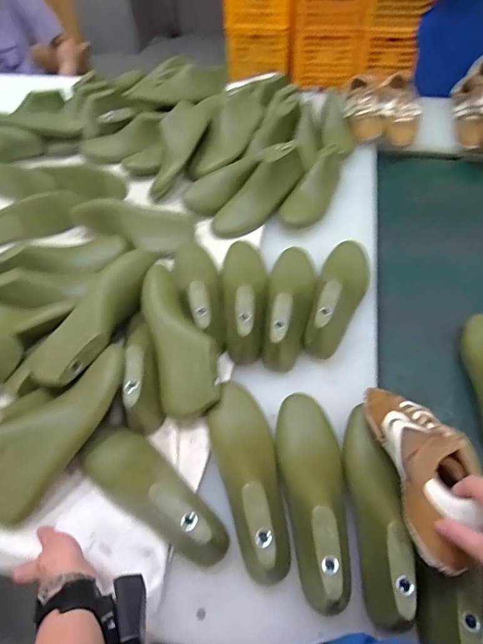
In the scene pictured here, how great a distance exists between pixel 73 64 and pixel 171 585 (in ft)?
6.523

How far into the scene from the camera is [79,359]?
0.577 meters

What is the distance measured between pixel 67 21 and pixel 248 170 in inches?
68.59

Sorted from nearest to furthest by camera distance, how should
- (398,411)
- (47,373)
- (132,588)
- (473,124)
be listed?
(132,588) < (398,411) < (47,373) < (473,124)

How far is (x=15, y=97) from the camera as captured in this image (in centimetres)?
137.6

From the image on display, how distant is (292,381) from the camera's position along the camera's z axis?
0.659 meters

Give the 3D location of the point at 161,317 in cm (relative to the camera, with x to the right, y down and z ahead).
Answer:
(-11.9, -0.7, 62.6)

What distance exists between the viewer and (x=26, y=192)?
98.1 centimetres

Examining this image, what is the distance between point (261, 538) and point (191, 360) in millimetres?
248

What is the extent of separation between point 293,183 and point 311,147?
189mm

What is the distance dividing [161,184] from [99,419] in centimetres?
58.0

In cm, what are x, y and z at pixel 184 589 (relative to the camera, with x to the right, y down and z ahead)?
(-6.7, 31.2, 49.1)

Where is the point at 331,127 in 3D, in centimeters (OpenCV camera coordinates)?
(22.0, -47.8, 103.0)

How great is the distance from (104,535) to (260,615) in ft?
0.694

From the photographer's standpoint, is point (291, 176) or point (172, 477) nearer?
point (172, 477)

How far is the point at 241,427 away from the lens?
558 millimetres

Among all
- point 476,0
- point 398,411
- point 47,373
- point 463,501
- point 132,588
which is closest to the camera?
point 463,501

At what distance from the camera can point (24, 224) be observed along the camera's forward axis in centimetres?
86.0

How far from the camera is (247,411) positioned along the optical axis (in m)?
0.581

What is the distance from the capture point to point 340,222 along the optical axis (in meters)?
0.895

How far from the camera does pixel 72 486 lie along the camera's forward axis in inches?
22.64
